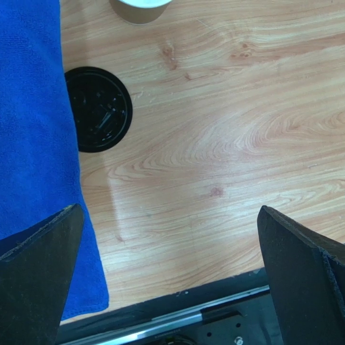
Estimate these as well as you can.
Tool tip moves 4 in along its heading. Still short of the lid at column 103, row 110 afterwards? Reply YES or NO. YES
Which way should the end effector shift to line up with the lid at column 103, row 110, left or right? left
